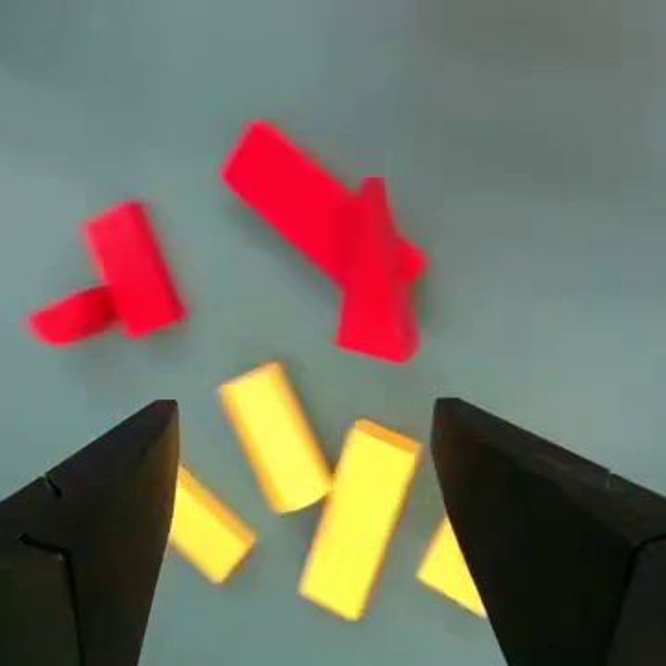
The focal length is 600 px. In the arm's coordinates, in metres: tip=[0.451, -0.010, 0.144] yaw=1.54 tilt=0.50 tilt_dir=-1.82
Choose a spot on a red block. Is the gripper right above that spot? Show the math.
Red block: at (380, 326)
Where the gripper would land: (467, 294)
Error right in the image: about -0.024 m
Error up in the image: about -0.008 m
Image right, in the arm's axes = (cos(yaw), sin(yaw)) = (cos(1.54), sin(1.54)) = (0.031, 1.000)
Image up, in the arm's axes = (-sin(yaw), cos(yaw)) = (-1.000, 0.031)
Move = error right * image right + error up * image up = -0.024 * (0.031, 1.000) + (-0.008) * (-1.000, 0.031) = (0.007, -0.024) m
Target = tip + move = (0.451, -0.010) + (0.007, -0.024) = (0.458, -0.034) m
Length of the move = sqrt(0.007^2 + (-0.024)^2) = 0.025 m
Lined up (within 0.02 m)? 0.025 >= 0.02, so no
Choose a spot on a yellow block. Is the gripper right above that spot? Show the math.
Yellow block: at (380, 456)
Where the gripper would land: (467, 294)
Error right in the image: about -0.026 m
Error up in the image: about -0.067 m
Image right, in the arm's axes = (cos(yaw), sin(yaw)) = (cos(1.54), sin(1.54)) = (0.031, 1.000)
Image up, in the arm's axes = (-sin(yaw), cos(yaw)) = (-1.000, 0.031)
Move = error right * image right + error up * image up = -0.026 * (0.031, 1.000) + (-0.067) * (-1.000, 0.031) = (0.066, -0.028) m
Target = tip + move = (0.451, -0.010) + (0.066, -0.028) = (0.517, -0.038) m
Length of the move = sqrt(0.066^2 + (-0.028)^2) = 0.072 m
Lined up (within 0.02 m)? 0.072 >= 0.02, so no
